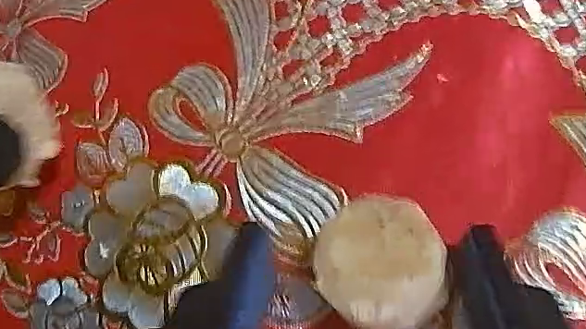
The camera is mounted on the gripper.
Operator: Please check if the pale rough round fruit at (378, 255)'s width goes beyond 0.01 meters. True or false?
Robot: true
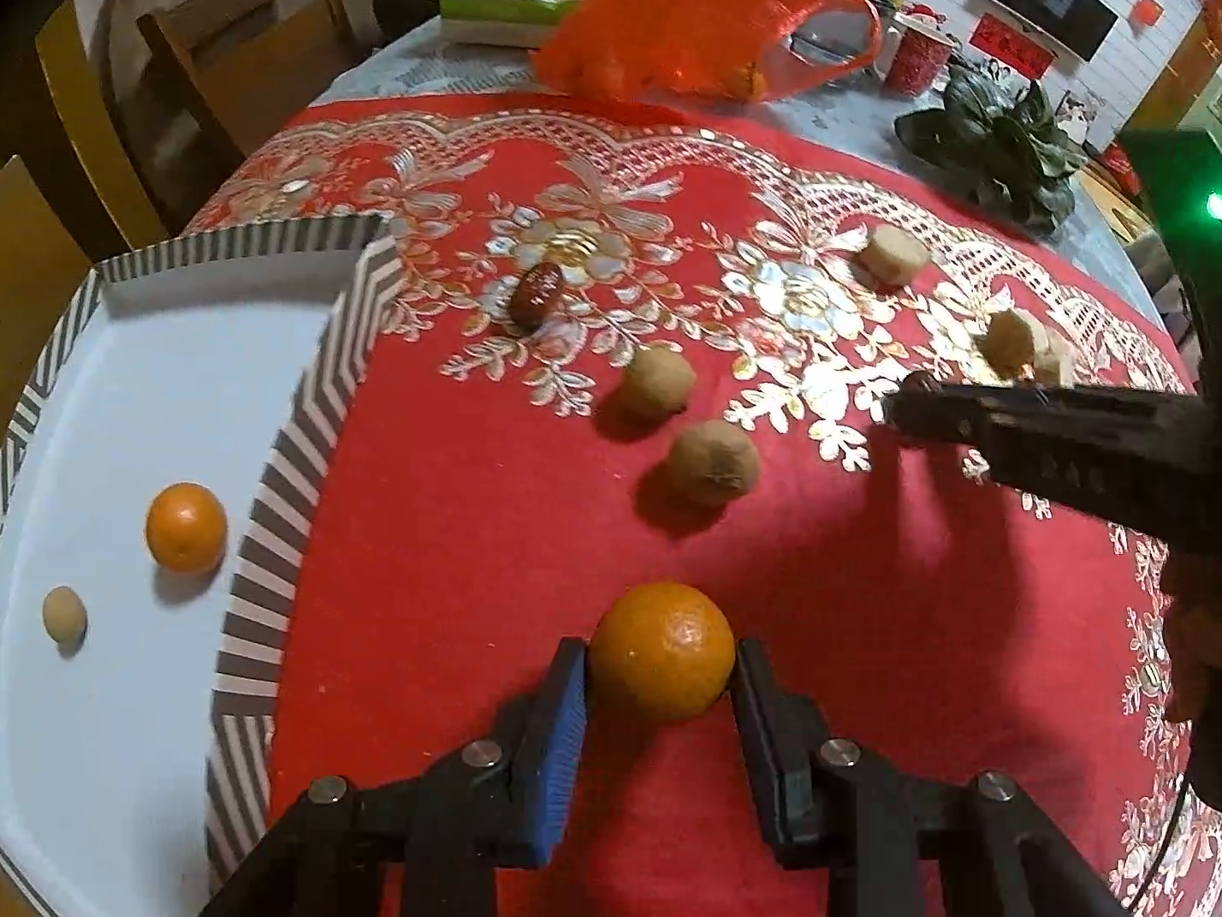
Operator: Please check if the orange at (662, 652)'s width goes beyond 0.062 meters. True or false?
Robot: false
